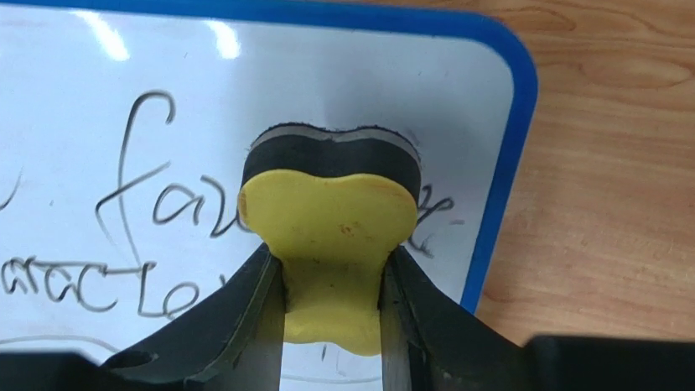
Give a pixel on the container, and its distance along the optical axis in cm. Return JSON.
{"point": null, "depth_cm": null}

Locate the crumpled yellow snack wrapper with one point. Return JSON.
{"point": null}

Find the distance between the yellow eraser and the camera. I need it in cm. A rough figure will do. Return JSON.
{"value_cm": 12}

